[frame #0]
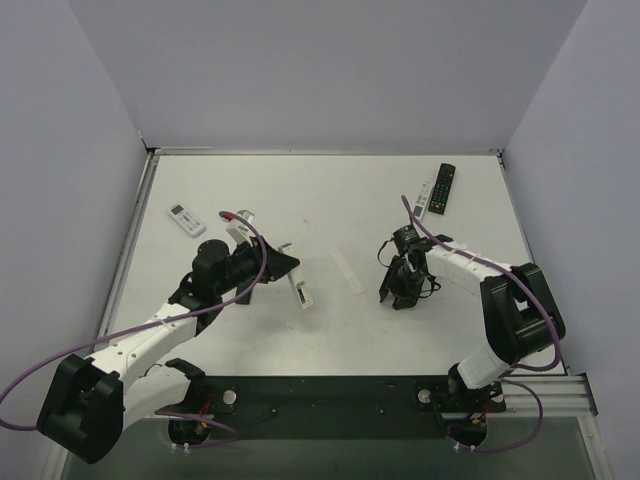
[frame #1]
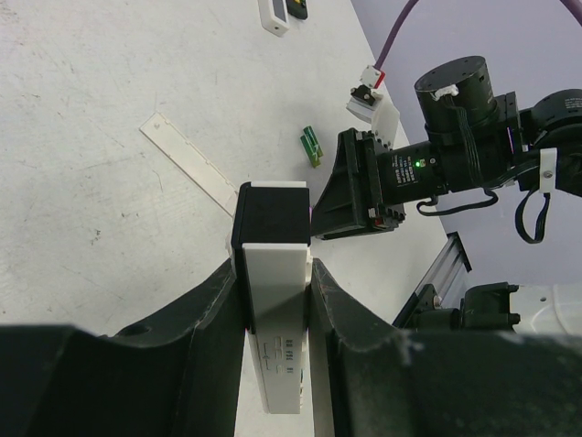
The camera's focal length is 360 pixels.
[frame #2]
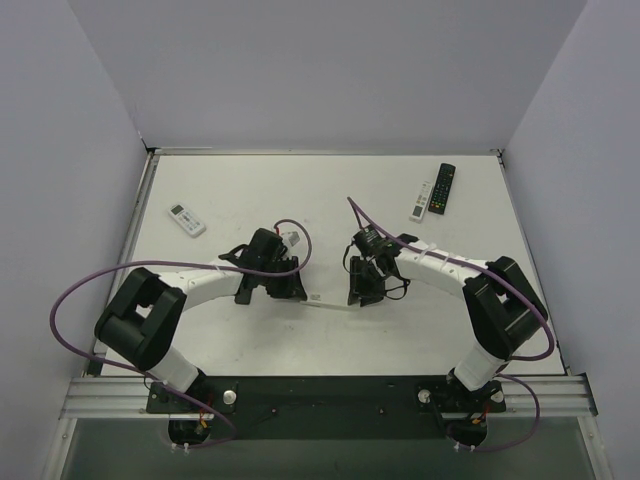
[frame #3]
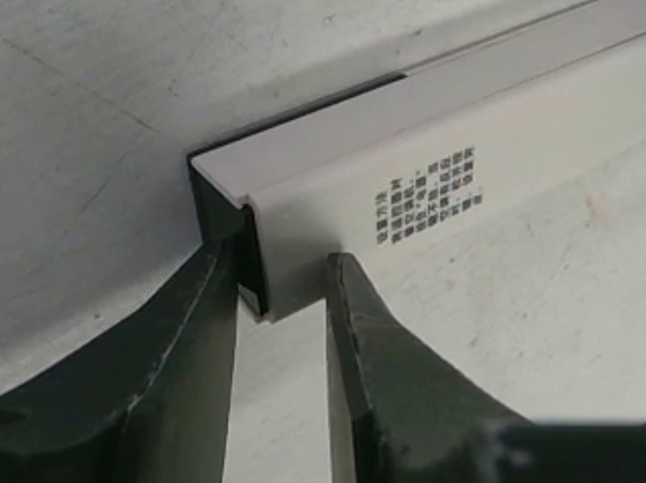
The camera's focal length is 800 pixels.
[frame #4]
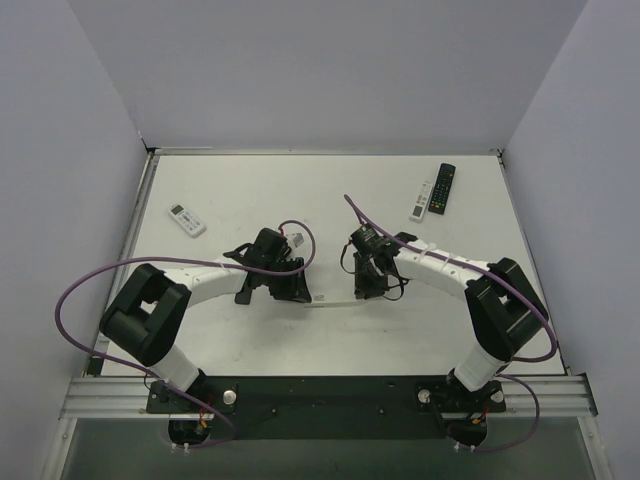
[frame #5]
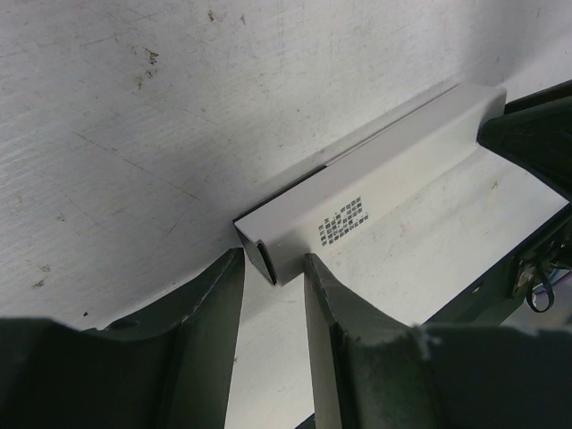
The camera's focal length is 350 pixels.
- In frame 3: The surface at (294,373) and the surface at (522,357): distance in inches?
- 3.4 inches
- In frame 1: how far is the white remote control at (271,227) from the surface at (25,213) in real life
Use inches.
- 8.3 inches
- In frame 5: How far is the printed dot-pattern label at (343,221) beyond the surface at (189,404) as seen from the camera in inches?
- 3.3 inches
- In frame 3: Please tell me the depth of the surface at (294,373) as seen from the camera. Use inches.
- 7.7 inches
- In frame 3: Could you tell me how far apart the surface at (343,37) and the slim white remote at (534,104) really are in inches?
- 1.6 inches
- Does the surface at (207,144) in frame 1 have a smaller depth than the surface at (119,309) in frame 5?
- no
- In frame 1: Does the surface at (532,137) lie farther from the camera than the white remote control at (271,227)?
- yes
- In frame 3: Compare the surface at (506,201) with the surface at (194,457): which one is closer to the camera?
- the surface at (194,457)
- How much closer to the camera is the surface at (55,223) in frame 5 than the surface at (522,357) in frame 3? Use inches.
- 5.4 inches
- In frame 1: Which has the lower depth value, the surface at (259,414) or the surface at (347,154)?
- the surface at (259,414)
